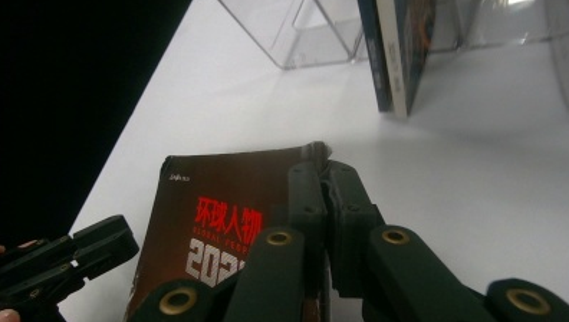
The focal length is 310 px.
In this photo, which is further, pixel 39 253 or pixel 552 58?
pixel 39 253

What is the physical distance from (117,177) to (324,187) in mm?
384

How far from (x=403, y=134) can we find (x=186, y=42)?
38.3cm

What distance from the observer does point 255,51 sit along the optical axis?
34.5 cm

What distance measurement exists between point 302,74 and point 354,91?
0.062 m

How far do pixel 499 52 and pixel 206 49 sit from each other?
13.38 inches

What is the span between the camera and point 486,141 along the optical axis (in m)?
0.167

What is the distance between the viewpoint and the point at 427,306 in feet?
0.161

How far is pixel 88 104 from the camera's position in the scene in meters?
1.034

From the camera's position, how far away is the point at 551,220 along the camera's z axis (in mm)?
136

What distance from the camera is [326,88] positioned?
0.254m

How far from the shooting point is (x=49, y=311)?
8.37 inches

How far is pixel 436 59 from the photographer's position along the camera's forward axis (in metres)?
0.208

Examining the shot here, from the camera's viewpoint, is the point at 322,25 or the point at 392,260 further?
the point at 322,25

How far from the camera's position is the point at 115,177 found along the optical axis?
1.339ft

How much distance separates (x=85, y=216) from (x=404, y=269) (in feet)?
1.492

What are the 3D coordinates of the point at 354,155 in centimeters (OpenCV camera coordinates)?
(4.7, -0.3, 21.1)

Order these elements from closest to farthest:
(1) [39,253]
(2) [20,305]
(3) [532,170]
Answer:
(3) [532,170] → (2) [20,305] → (1) [39,253]

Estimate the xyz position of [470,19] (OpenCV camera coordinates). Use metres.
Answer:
(0.121, -0.092, 0.201)

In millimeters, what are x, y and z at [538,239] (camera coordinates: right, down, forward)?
(114, 35, 136)

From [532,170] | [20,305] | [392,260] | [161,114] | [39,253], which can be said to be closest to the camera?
[392,260]

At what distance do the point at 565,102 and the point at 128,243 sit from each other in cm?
29.9

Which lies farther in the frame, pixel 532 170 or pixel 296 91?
pixel 296 91
